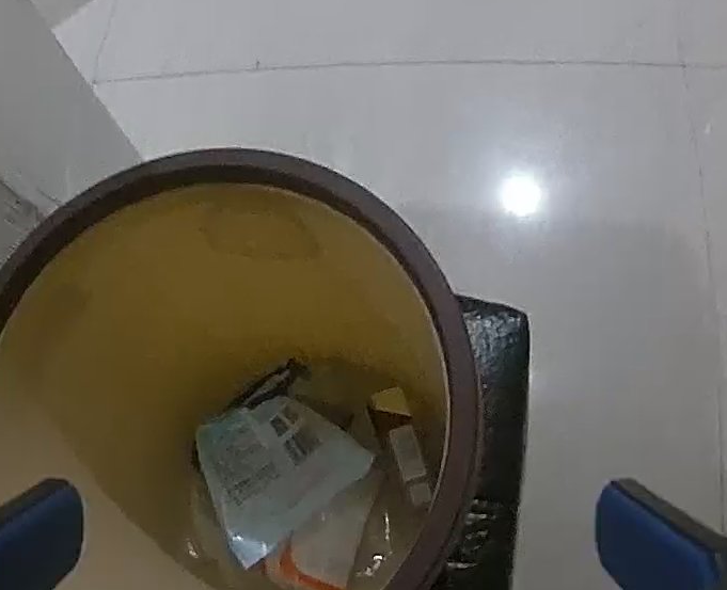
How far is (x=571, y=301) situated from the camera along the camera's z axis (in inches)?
33.24

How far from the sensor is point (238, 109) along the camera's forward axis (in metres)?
0.995

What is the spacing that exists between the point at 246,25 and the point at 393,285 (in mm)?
779

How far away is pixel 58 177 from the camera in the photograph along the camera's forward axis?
0.551m

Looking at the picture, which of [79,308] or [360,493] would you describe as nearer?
[79,308]

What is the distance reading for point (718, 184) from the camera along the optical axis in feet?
2.830

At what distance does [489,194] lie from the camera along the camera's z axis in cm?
90.2

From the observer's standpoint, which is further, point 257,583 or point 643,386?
point 643,386

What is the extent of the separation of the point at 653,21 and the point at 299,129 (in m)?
0.485

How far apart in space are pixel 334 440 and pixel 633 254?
0.484m

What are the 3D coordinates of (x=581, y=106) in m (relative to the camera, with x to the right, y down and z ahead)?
(0.265, -0.229, 0.924)

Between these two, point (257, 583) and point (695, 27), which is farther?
point (695, 27)

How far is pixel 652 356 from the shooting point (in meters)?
0.810

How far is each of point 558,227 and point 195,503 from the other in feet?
1.691

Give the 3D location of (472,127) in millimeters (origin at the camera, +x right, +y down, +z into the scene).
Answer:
(131, -201, 935)

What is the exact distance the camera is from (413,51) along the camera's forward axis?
98.6cm

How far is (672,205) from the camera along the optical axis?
86.4cm

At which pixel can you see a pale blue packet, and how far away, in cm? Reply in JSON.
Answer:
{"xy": [271, 464], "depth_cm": 50.2}

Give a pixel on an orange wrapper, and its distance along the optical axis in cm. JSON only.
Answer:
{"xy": [319, 560], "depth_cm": 51.2}

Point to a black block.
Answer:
(495, 405)
